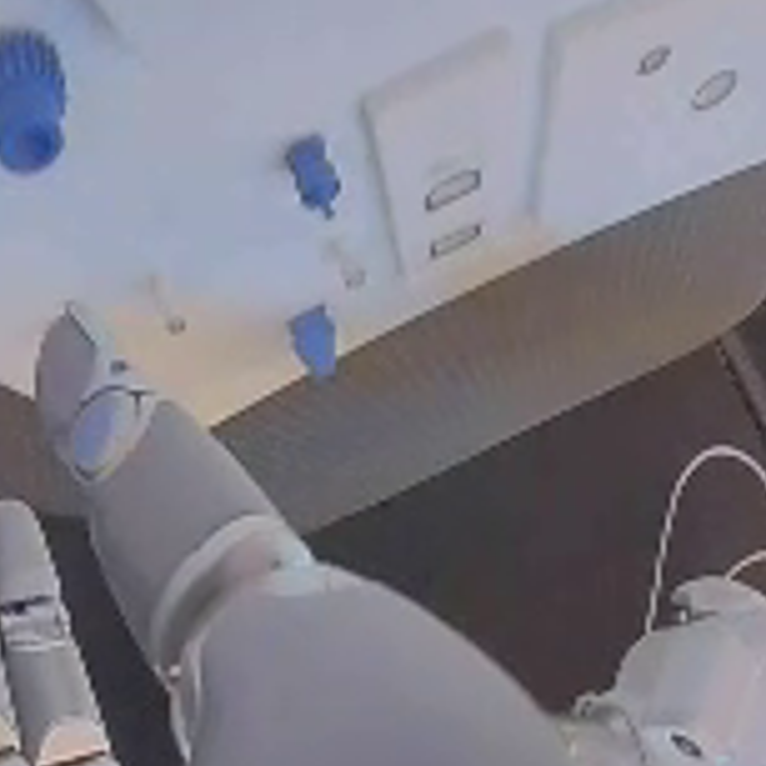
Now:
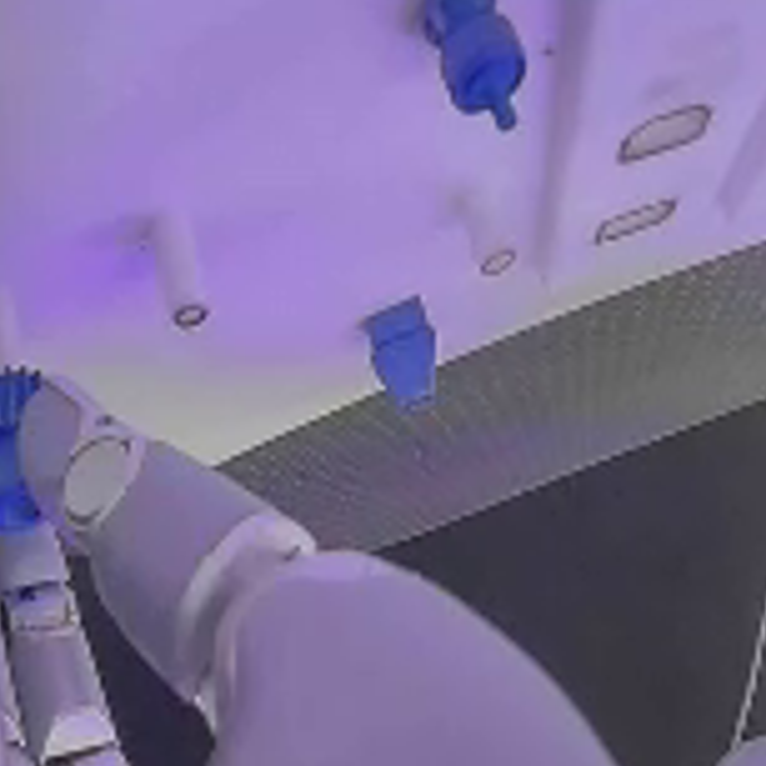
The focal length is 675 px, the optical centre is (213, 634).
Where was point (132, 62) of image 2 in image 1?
[142, 202]
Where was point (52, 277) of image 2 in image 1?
[95, 308]
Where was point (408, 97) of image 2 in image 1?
[287, 198]
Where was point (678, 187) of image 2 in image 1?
[478, 216]
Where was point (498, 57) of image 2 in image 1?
[322, 180]
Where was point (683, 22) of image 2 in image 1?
[438, 133]
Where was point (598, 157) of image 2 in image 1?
[412, 211]
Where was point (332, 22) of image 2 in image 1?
[240, 172]
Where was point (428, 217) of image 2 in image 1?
[315, 257]
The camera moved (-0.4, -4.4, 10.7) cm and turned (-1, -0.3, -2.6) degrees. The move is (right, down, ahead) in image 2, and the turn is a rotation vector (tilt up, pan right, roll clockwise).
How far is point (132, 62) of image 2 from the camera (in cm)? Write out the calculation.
In image 1: (142, 202)
Lens distortion: too large to triangulate
Depth by eye ≈ 9.0 cm
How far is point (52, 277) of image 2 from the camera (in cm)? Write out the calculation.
In image 1: (95, 308)
Lens distortion: too large to triangulate
Depth by eye ≈ 13.6 cm
